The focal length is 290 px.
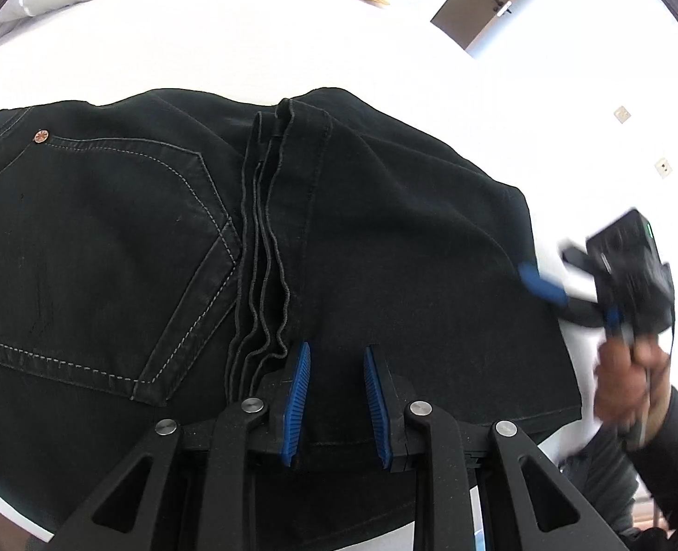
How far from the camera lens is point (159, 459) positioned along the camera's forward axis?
2.05 inches

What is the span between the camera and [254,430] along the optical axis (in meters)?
0.071

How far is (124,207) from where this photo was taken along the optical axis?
0.127 meters

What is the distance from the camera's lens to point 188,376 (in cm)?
11.8

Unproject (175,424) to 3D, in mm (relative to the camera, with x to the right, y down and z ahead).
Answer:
(-49, 44, 67)

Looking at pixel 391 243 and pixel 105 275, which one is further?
pixel 391 243

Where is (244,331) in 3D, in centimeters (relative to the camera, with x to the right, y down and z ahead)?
(-4.6, 2.7, 13.3)

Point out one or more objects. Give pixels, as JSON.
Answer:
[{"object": "white bed", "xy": [250, 50]}, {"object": "door", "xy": [478, 14]}]

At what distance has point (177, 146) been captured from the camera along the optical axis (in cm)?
15.2

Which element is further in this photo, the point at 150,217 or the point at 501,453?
the point at 150,217

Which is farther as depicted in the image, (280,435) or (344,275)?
(344,275)

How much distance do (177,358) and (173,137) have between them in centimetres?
14.2

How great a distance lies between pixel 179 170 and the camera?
150 millimetres

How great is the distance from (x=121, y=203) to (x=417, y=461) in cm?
18.5

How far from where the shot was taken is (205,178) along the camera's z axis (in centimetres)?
15.5

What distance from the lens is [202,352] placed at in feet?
0.411

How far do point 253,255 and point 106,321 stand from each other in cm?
8.8
